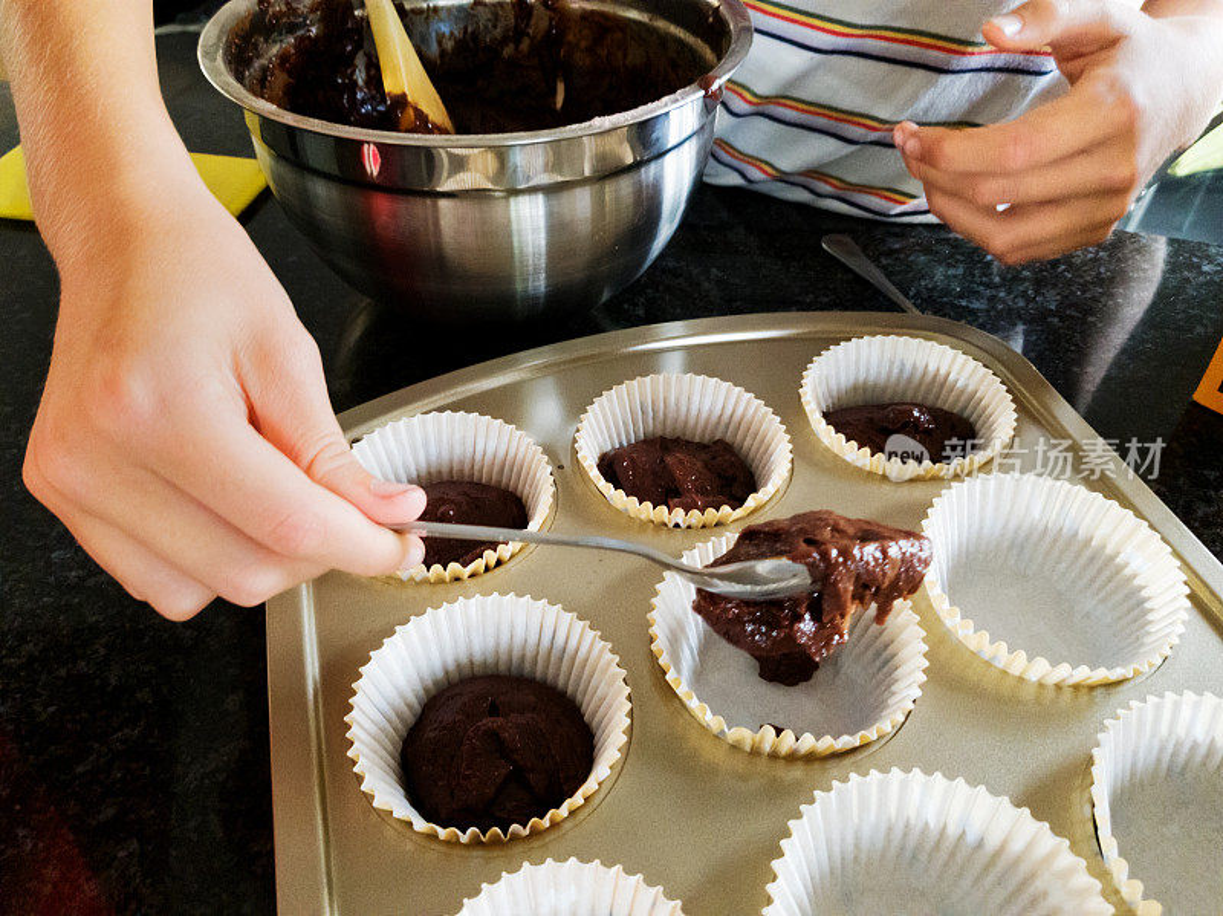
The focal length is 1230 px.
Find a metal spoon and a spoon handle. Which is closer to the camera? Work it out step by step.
Metal spoon: at (711, 577), depth ≈ 30.7 cm
Spoon handle: at (866, 269), depth ≈ 44.8 cm
Compare the depths: 30.7 < 44.8
Closer: metal spoon
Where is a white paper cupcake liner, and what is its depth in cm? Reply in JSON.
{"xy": [479, 655], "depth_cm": 33.2}
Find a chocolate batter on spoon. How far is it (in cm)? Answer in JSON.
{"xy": [836, 595], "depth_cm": 30.9}
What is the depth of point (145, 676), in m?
0.320
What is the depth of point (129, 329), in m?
0.245
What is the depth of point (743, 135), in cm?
48.2
